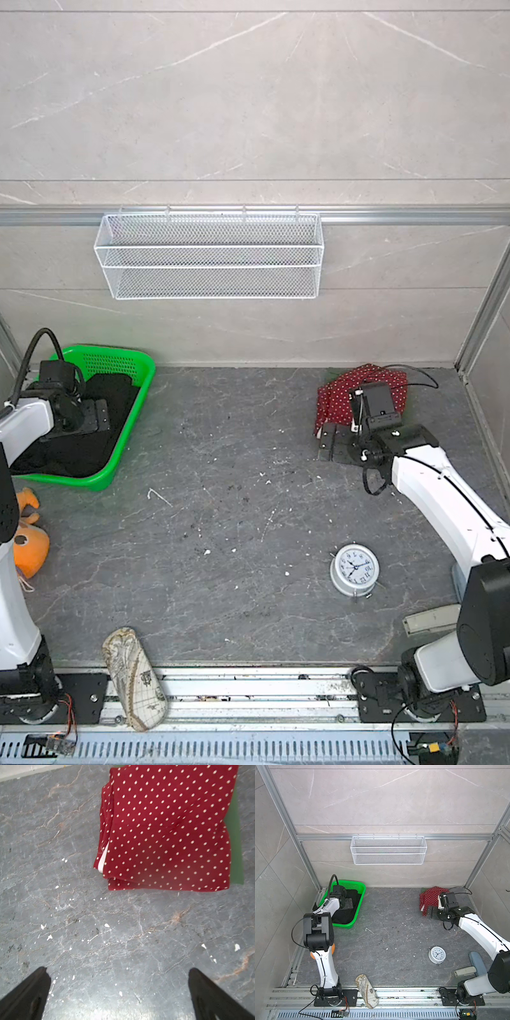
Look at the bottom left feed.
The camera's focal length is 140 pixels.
lateral correction for the dark green skirt near [236, 837]: right
measured fingertip distance to the red polka-dot skirt near [166, 830] (m): 0.188
approach-axis distance from the jaw tips to the dark green skirt near [236, 837] (m): 0.195
Up or down in image to aim the fingers at the dark green skirt near [236, 837]: up
